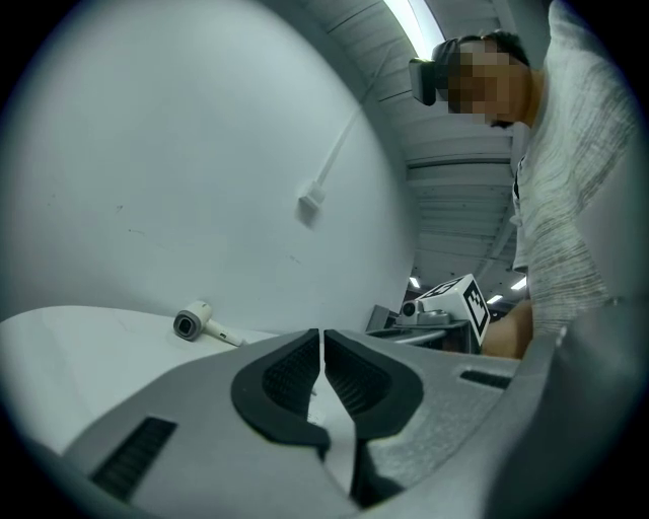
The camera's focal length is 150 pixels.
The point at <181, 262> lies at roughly 0.335 m from the camera.
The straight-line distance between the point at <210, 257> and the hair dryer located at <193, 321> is 0.192 m.
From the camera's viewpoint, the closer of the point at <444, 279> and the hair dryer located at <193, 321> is the hair dryer located at <193, 321>.
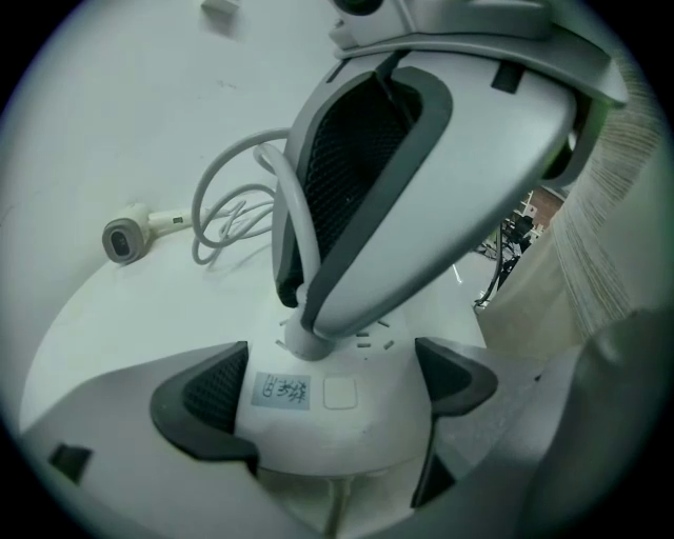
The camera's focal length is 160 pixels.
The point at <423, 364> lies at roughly 0.064 m from the camera.
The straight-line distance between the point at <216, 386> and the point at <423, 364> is 0.088 m.
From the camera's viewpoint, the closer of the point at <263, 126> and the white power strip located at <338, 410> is the white power strip located at <338, 410>.
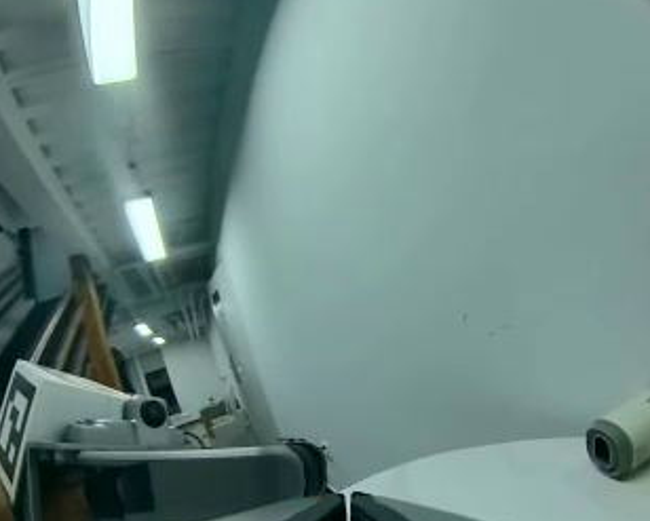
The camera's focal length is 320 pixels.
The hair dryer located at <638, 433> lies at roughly 0.221 m from the camera.
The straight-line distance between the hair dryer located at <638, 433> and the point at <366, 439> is 1.001 m.
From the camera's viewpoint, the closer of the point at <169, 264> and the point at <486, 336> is the point at <486, 336>.
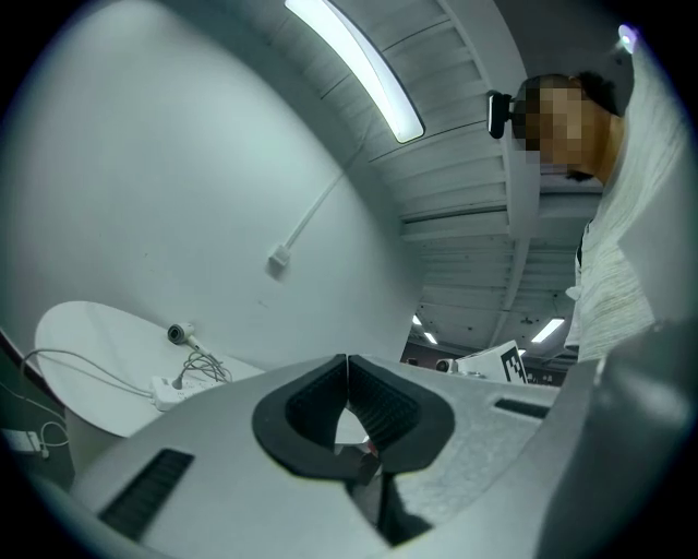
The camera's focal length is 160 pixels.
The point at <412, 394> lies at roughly 0.062 m from the camera.
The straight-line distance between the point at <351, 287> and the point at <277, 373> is 1.215 m.
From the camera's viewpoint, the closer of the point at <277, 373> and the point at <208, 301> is the point at <277, 373>.
